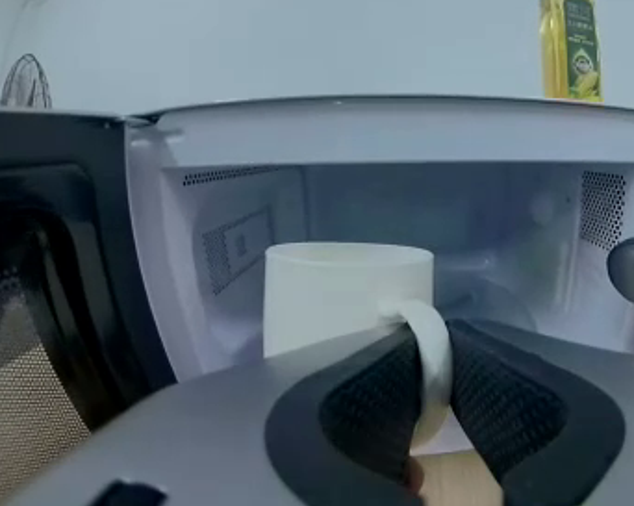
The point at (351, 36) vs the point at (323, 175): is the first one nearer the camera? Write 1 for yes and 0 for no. 0
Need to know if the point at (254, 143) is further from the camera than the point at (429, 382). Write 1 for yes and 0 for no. 1
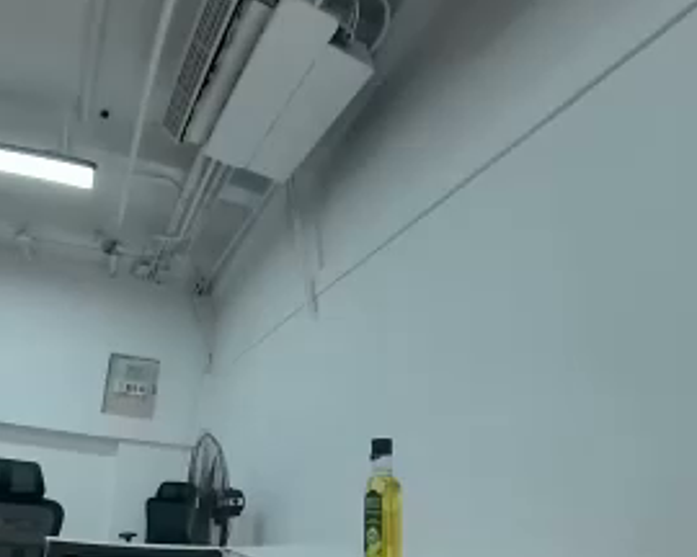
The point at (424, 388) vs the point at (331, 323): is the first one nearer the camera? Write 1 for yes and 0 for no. 1
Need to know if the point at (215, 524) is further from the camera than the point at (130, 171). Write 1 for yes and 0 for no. 0
